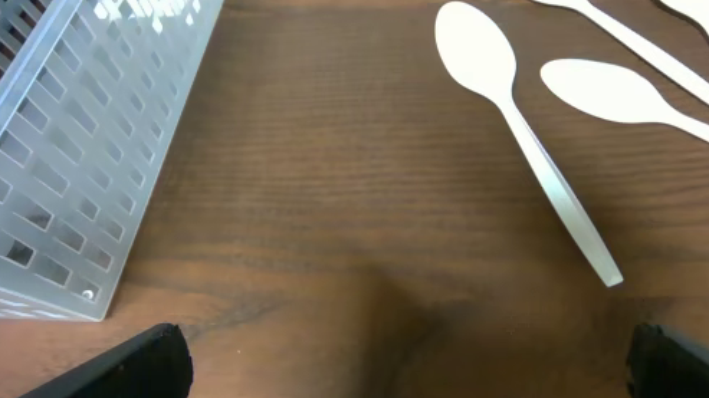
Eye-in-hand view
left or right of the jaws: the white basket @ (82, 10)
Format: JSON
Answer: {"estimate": "left"}
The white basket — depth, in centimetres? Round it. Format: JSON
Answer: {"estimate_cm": 18}
